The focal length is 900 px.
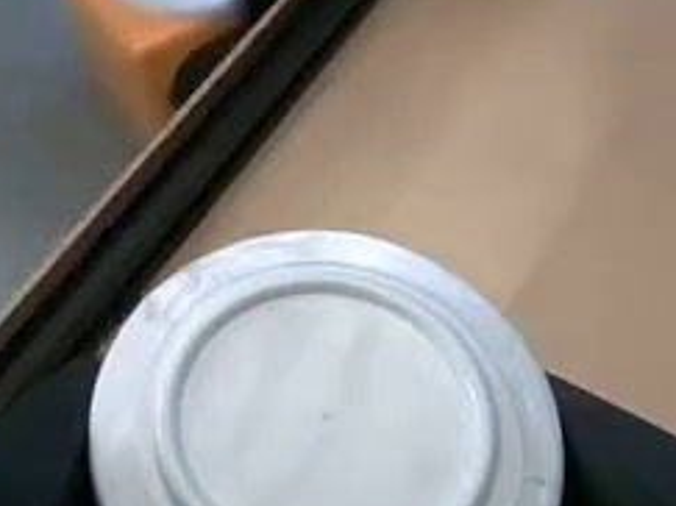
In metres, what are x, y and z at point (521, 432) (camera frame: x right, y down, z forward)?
(0.017, 0.017, 0.087)

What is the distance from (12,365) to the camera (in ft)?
0.81

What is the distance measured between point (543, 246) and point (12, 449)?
0.23 m

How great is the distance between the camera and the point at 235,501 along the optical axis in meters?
0.08

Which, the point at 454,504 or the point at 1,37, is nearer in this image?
the point at 454,504

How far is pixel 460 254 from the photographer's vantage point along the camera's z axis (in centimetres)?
28.6

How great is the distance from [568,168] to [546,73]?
0.05 metres

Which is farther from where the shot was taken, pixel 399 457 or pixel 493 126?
pixel 493 126

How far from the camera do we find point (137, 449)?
8.1 centimetres

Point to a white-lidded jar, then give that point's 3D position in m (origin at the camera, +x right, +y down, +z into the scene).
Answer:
(326, 435), at (-0.001, 0.017, 0.083)

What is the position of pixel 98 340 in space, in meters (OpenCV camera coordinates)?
(-0.073, 0.027, 0.267)

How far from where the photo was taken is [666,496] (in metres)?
0.08

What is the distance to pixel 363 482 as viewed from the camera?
82mm

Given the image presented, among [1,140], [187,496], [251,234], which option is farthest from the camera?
[1,140]

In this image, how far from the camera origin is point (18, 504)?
6.7 cm

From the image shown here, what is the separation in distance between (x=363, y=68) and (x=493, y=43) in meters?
0.05

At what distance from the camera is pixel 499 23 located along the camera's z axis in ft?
1.15

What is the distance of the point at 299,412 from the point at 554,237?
8.55 inches
